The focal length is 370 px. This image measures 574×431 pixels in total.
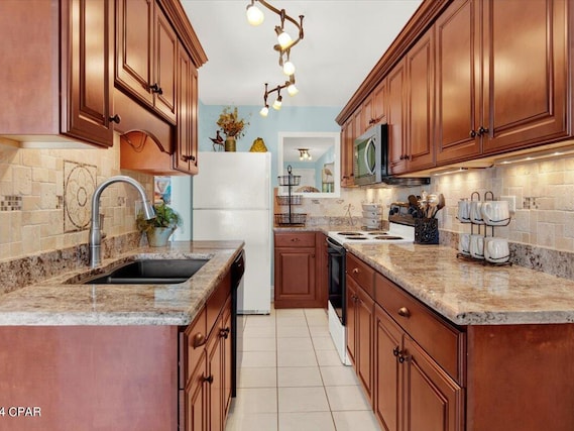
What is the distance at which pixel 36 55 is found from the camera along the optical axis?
3.16 feet

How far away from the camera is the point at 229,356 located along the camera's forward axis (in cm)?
198

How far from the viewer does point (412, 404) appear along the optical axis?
1389mm

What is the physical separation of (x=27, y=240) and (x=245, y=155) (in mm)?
2739

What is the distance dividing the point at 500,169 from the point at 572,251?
2.02 ft

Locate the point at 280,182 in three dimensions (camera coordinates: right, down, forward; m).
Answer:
(-0.07, -0.42, 4.58)

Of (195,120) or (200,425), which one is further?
(195,120)

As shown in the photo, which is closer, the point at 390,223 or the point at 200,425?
the point at 200,425

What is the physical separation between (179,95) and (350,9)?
4.13 feet

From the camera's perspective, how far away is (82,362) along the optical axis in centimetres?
95

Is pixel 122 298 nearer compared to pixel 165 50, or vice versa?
pixel 122 298

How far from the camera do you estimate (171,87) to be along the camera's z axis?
2.00 metres

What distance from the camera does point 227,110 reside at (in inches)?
180

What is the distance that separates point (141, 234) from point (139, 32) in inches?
51.6

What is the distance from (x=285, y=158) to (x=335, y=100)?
0.94 meters

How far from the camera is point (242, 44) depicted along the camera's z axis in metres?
2.95

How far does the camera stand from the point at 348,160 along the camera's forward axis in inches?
164

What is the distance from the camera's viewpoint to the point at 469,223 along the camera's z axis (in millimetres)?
2083

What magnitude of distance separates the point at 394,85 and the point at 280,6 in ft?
3.11

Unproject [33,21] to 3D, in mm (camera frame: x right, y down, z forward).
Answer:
(-659, -504, 959)

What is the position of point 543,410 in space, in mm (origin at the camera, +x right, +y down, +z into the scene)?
(728, 553, 1032)

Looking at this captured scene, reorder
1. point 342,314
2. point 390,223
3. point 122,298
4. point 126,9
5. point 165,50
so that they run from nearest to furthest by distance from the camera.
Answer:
point 122,298 → point 126,9 → point 165,50 → point 342,314 → point 390,223

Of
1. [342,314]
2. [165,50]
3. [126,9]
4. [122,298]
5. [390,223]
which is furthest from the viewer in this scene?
[390,223]
